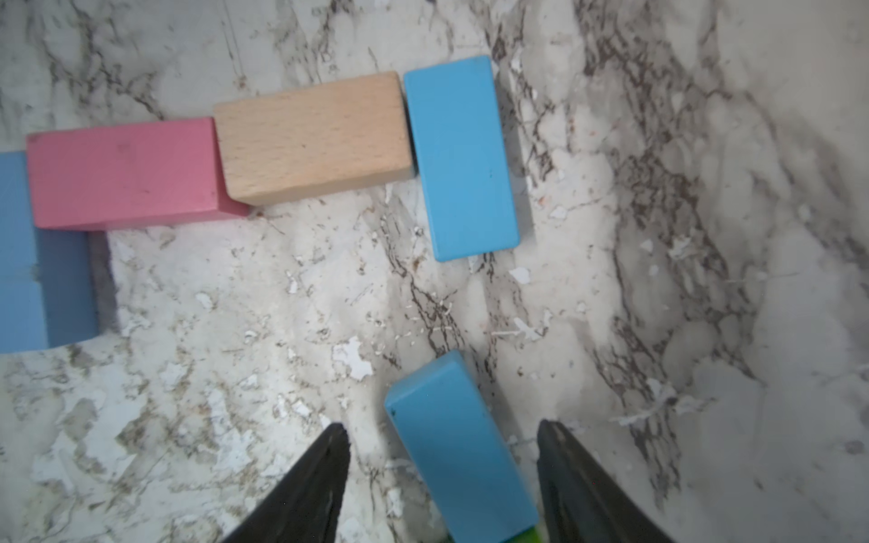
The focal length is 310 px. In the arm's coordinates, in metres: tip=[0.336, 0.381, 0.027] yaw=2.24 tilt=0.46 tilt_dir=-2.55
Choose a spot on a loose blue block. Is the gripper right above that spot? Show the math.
Loose blue block: at (456, 441)
Going straight down, the gripper lands at: (438, 435)
Offset right in the picture ~ 0.006 m
Offset up in the picture ~ -0.002 m
Picture right, in the arm's axes = (cos(yaw), sin(yaw)) = (cos(2.24), sin(2.24)) = (-0.620, 0.784)
Picture up, in the arm's axes = (-sin(yaw), cos(yaw)) = (-0.784, -0.620)
Move = offset right * picture right + offset up * picture up = 0.006 * (-0.620, 0.784) + (-0.002) * (-0.784, -0.620) = (-0.002, 0.006) m
Target = tip + move = (0.336, 0.381) + (-0.002, 0.006) = (0.334, 0.387) m
Distance to move = sqrt((-0.002)**2 + 0.006**2) = 0.006 m
Lined up (within 0.02 m)? 0.006 < 0.02, so yes
